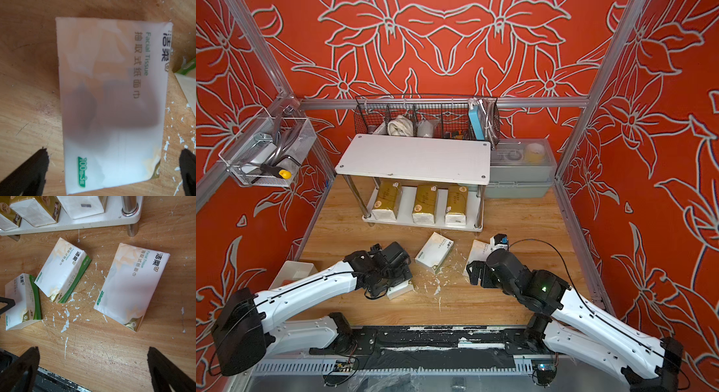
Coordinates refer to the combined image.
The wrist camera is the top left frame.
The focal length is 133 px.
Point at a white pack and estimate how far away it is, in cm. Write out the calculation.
Location: (112, 98)
Edges: (114, 19), (123, 185)
Size in pixels = sqrt((123 - 114)^2 + (185 - 19)^2) = 166 px
True size ≈ 12.6 cm
Distance from the camera = focal length * true size / size in pixels = 133 * 12.6 / 166 = 10.1 cm
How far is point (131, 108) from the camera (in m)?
0.102
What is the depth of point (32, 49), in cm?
13.1
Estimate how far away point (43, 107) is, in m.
0.143
